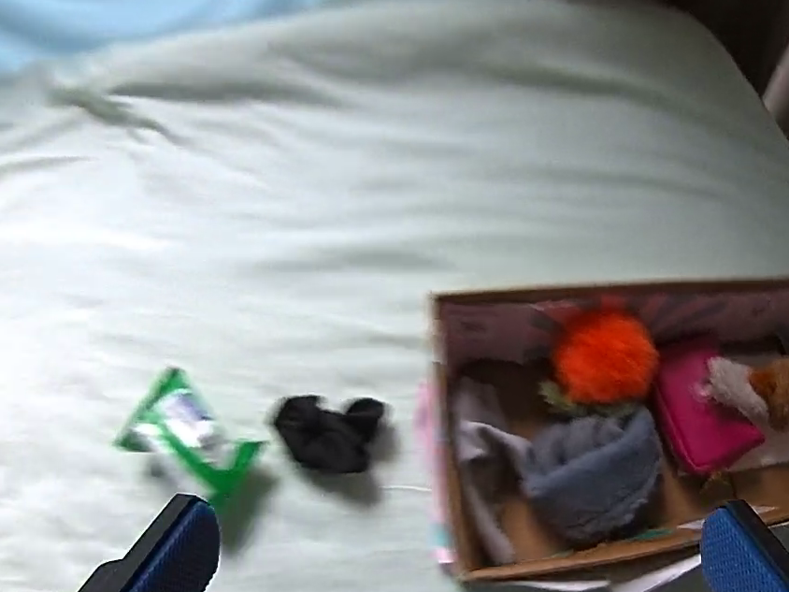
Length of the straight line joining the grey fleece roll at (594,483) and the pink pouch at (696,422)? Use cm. 9.6 cm
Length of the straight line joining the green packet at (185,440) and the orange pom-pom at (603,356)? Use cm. 28.5 cm
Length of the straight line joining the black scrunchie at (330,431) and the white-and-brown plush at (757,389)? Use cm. 30.4 cm
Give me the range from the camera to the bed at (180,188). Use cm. 49.6 cm
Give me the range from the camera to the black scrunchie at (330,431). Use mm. 384 mm
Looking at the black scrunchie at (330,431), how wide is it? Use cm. 4.8 cm
